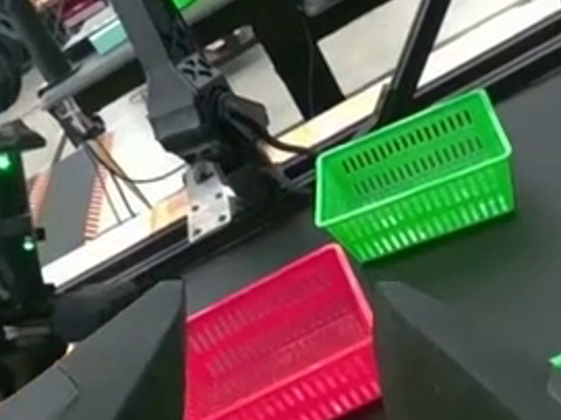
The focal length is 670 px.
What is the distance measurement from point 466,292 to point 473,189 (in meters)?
0.08

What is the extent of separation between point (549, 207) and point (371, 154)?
0.16m

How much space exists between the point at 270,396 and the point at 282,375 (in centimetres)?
8.2

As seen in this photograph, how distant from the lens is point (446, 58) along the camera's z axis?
2.377ft

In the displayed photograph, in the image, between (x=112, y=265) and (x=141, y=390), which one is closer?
(x=141, y=390)

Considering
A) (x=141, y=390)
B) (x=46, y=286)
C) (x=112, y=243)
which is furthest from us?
(x=112, y=243)

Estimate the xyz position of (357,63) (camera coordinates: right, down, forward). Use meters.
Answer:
(0.123, -0.242, 1.110)

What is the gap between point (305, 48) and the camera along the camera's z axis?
1.05m

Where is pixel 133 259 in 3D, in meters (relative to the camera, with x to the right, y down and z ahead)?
(-0.164, 0.055, 0.731)

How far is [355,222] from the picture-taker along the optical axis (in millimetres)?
538

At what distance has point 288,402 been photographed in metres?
0.43

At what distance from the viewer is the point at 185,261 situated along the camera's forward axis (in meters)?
0.69

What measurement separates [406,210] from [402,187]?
0.10m

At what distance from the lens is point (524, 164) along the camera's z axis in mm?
571

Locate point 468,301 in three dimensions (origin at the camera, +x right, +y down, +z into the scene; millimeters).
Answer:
(129, 63, 479)

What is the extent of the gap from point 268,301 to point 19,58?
25.4cm

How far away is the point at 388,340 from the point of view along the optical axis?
0.10 meters

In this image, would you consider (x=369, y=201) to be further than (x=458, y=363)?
Yes

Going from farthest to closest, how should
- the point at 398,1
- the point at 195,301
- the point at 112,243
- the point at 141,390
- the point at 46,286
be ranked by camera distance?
1. the point at 398,1
2. the point at 112,243
3. the point at 195,301
4. the point at 46,286
5. the point at 141,390

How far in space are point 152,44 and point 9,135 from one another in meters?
0.20

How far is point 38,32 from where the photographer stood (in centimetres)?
97.0

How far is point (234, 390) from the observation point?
51.2cm
